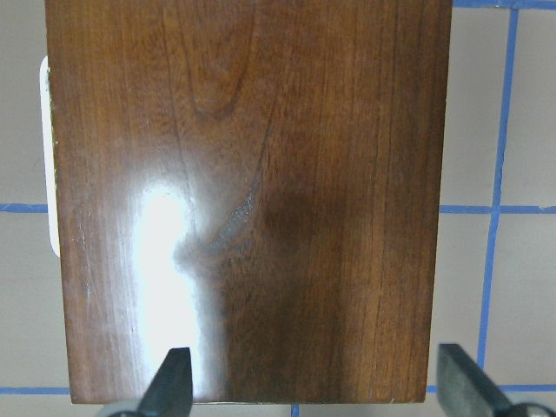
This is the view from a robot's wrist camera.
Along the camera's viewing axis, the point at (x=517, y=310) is 516 mm out.
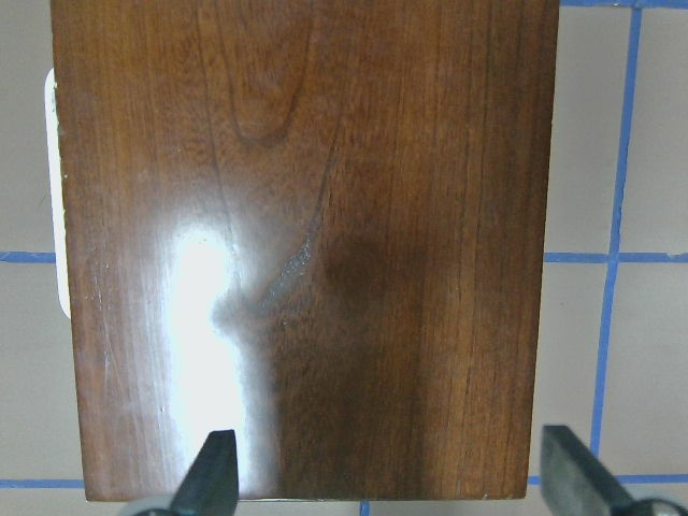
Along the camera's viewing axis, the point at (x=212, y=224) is 266 mm out.
